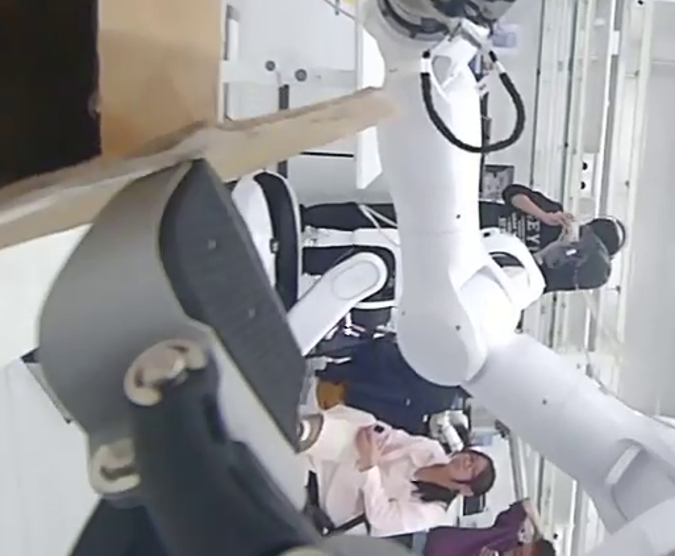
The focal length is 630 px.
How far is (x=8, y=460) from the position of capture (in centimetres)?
170.0

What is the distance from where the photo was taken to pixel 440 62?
1.651 ft

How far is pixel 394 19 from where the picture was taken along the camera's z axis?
0.454 m

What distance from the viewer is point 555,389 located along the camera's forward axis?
0.638 meters

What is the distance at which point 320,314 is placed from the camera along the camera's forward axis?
2125 millimetres

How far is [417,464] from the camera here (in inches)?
108.74

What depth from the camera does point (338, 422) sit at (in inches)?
110.92

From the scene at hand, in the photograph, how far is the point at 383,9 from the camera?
459 mm

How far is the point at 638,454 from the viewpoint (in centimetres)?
59.5
